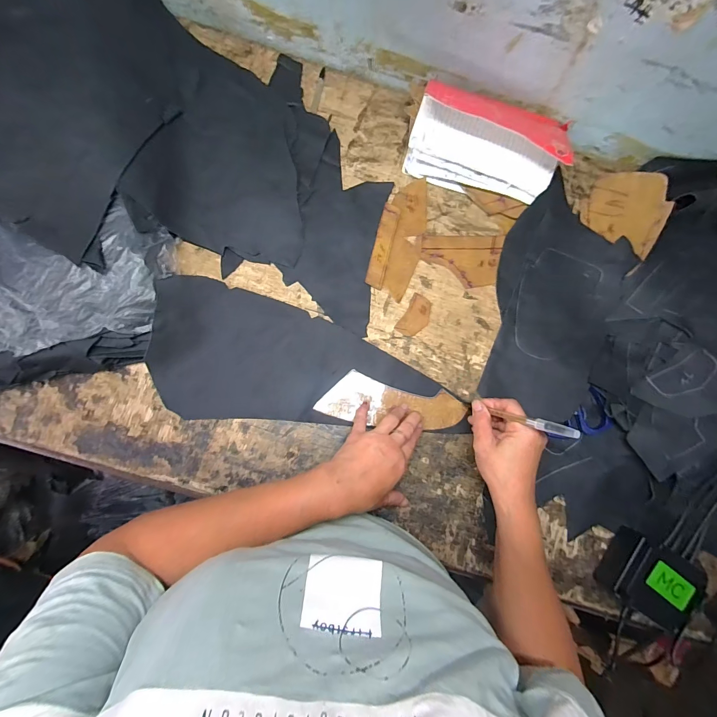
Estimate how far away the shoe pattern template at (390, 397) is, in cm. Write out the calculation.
Endpoints: (328, 390), (462, 420)
Real size ≈ 17.3 cm
Size in pixels = √((462 − 328)² + (420 − 390)²) = 137 px
Focal length ≈ 340 px
Distance from the camera = focal length × real size / size in pixels = 340 × 17.3 / 137 = 42.9 cm
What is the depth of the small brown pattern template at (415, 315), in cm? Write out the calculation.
Endpoints: (425, 297), (403, 335)
Real size ≈ 5.9 cm
Size in pixels = √((425 − 403)² + (335 − 297)²) = 44 px
Distance from the camera = focal length × real size / size in pixels = 340 × 5.9 / 44 = 45.6 cm
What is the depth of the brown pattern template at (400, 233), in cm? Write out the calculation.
Endpoints: (422, 179), (392, 298)
Real size ≈ 16.7 cm
Size in pixels = √((422 − 392)² + (298 − 179)²) = 123 px
Distance from the camera = focal length × real size / size in pixels = 340 × 16.7 / 123 = 46.2 cm
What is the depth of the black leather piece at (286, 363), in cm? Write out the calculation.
Endpoints: (155, 388), (460, 400)
Real size ≈ 38.0 cm
Size in pixels = √((460 − 155)² + (400 − 388)²) = 305 px
Distance from the camera = focal length × real size / size in pixels = 340 × 38.0 / 305 = 42.4 cm
